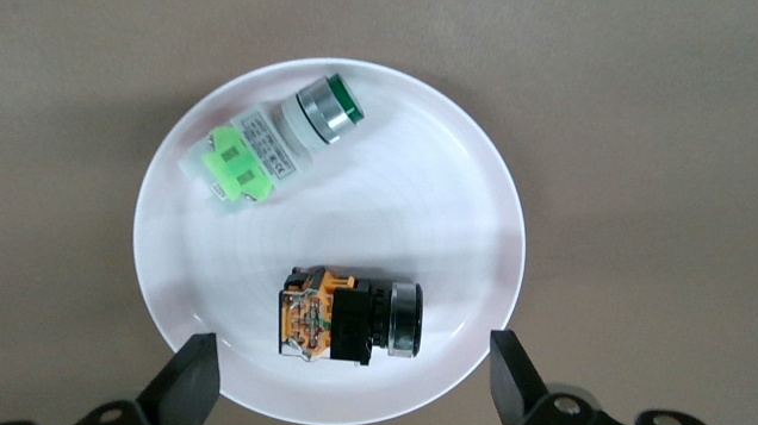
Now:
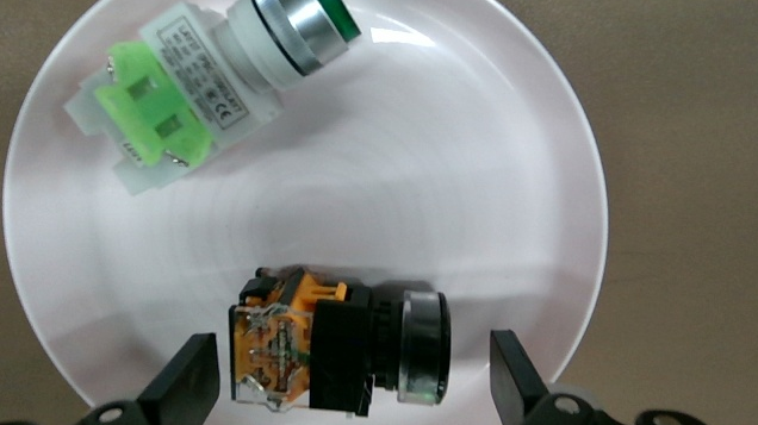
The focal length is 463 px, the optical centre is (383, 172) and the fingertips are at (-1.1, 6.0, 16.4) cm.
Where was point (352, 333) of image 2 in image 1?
[358, 308]
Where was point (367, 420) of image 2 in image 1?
[368, 368]
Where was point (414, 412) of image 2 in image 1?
[399, 362]
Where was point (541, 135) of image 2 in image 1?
[482, 177]
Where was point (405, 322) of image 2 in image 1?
[393, 302]
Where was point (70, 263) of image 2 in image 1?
[172, 260]
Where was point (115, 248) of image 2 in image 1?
[202, 250]
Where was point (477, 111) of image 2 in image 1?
[440, 162]
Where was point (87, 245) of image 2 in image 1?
[183, 249]
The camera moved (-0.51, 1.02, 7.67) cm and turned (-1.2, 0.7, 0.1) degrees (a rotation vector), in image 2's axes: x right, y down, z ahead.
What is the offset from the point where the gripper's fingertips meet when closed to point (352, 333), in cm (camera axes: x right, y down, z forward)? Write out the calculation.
In image 1: (358, 308)
Lens distortion: small
Corrected for the turn = (358, 308) rotated by (1.2, -0.7, -0.1) degrees = (353, 298)
Shift in y = 298 − 333 = -35 px
Pixels from centre = 298 − 172 = 126 px
Depth = (focal length × move down − pixels from centre × move ahead) ÷ shift = (463 × 1.02 − 126 × 7.67) ÷ (-35) = (472.26 − 966.42) ÷ (-35) = -494.16 ÷ (-35) = 14.1 cm
Right of the camera = (x − centre x) × depth ÷ focal length = (352 − 383) × 14.1 ÷ 463 = -0.9 cm
Down from the camera = (y − centre y) × depth ÷ focal length = (333 − 172) × 14.1 ÷ 463 = 4.9 cm
From the fingertips = (right, down, depth) − fingertips = (-0.9, 4.9, 14.1) − (-1.1, 6.0, 16.4) = (0.2, -1.1, -2.3) cm
Would the fingertips close on that exact spot? maybe
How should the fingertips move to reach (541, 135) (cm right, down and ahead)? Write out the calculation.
In image 1: (482, 177)
Lens distortion: small
Corrected for the turn = (482, 177) rotated by (1.2, -0.7, -0.1) degrees = (476, 167)
Shift in x = 476 − 541 = -65 px
Pixels from centre = 476 − 383 = 93 px
Depth = (focal length × move right − pixels from centre × move ahead) ÷ shift = (463 × (-0.51) − 93 × 7.67) ÷ (-65) = (-236.13 − 713.31) ÷ (-65) = -949.44 ÷ (-65) = 14.6 cm
Right of the camera = (x − centre x) × depth ÷ focal length = (541 − 383) × 14.6 ÷ 463 = 5.0 cm
Down from the camera = (y − centre y) × depth ÷ focal length = (135 − 172) × 14.6 ÷ 463 = -1.2 cm
From the fingertips = (right, down, depth) − fingertips = (5.0, -1.2, 14.6) − (-1.1, 6.0, 16.4) = (6.1, -7.2, -1.8) cm
Would the fingertips close on that exact spot? no
